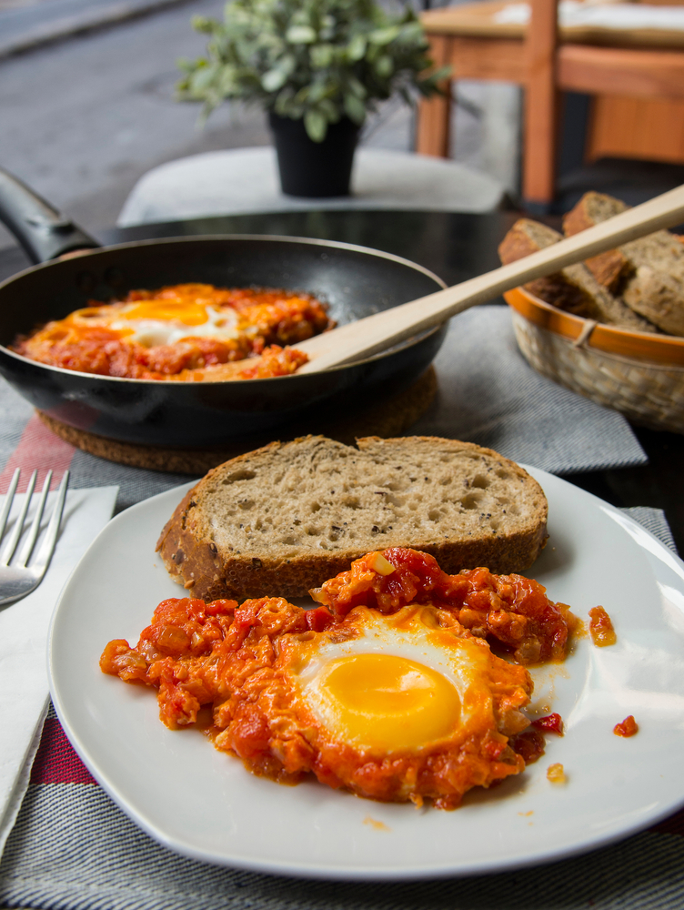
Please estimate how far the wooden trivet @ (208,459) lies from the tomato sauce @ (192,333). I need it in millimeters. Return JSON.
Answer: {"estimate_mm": 88}
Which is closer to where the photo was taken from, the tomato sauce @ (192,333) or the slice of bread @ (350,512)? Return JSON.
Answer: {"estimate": "slice of bread"}
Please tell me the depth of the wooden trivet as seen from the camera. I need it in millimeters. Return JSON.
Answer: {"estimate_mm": 553}
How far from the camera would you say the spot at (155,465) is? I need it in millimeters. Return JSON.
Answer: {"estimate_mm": 560}
